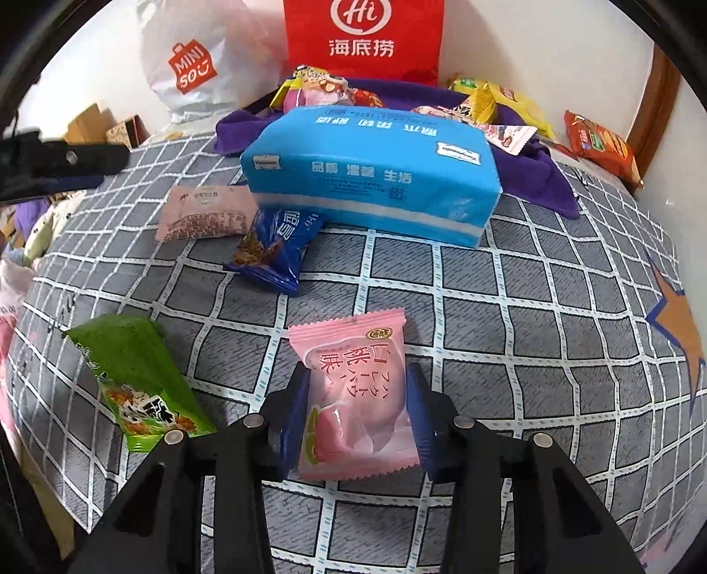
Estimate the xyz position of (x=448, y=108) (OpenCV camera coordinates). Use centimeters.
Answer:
(12.5, -26.7, 29.5)

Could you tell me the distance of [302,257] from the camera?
155 millimetres

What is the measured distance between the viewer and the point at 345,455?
92 mm

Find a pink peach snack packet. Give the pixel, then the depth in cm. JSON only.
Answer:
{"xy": [354, 389], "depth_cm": 10.4}

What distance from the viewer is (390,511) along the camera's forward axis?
0.303ft

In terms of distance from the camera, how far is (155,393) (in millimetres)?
88

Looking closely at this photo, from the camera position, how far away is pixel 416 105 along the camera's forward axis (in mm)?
303

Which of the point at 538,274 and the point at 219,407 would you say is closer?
the point at 219,407

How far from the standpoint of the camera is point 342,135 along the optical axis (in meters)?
0.140

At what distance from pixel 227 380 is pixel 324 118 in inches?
6.64

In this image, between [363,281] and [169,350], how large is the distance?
0.396 feet

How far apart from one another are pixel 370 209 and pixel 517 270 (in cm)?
10.4

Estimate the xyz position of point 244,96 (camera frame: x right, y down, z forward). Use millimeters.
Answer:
(-187, -335, 323)

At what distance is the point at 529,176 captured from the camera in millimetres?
184

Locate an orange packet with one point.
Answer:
(601, 146)

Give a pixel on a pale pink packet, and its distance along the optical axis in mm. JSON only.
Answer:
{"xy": [206, 212], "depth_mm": 163}

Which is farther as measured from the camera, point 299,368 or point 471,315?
point 471,315

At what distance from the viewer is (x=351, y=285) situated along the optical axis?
0.498 ft

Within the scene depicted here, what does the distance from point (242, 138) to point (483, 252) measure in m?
0.237

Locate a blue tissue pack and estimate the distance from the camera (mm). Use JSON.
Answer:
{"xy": [371, 168], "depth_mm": 132}

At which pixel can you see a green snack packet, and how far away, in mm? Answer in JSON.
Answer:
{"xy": [133, 380], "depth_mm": 84}

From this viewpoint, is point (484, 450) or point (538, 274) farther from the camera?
point (538, 274)

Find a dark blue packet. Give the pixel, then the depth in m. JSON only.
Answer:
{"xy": [274, 243], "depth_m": 0.150}
